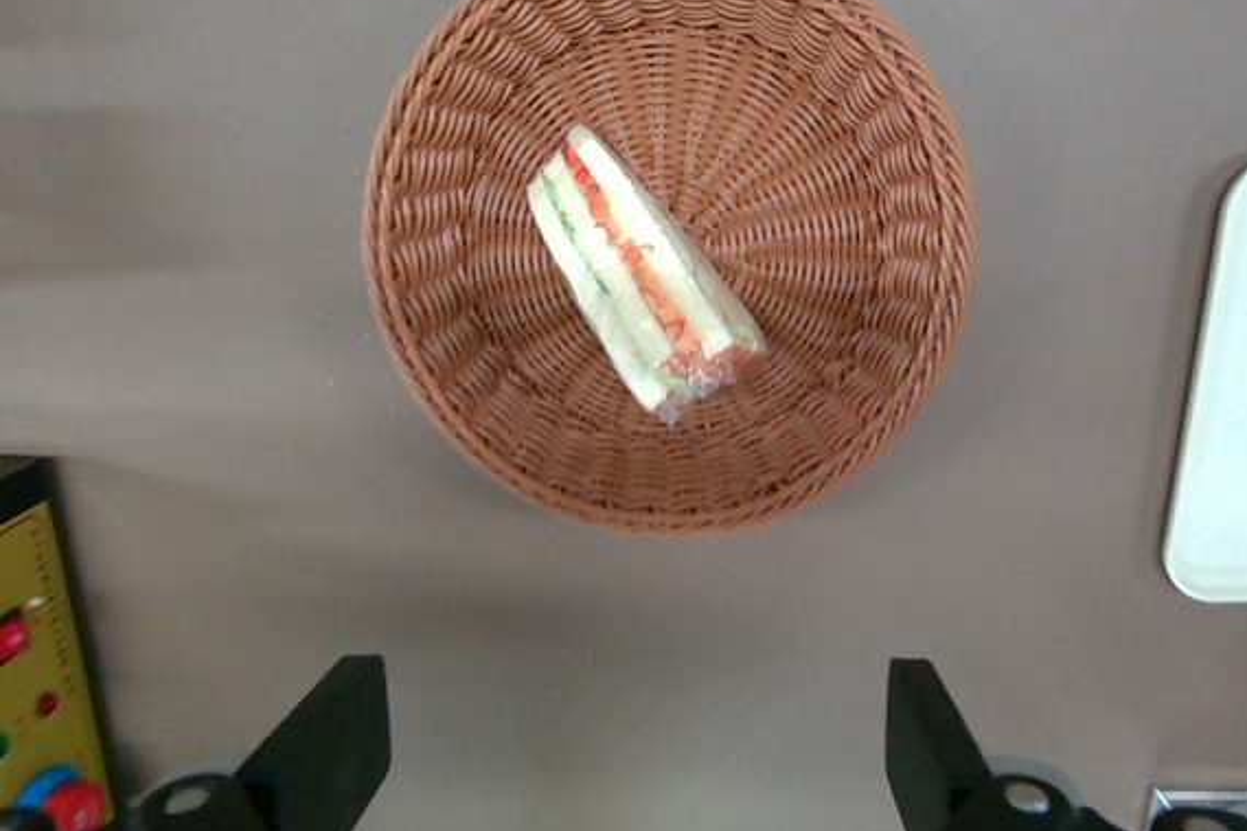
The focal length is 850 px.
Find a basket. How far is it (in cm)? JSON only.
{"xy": [441, 123], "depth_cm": 40.4}
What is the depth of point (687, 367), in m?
0.348
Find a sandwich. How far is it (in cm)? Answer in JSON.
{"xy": [641, 299], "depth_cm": 36.1}
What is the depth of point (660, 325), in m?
0.354
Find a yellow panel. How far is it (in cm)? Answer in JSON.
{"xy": [33, 628], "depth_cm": 48.6}
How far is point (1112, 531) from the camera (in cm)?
51.1
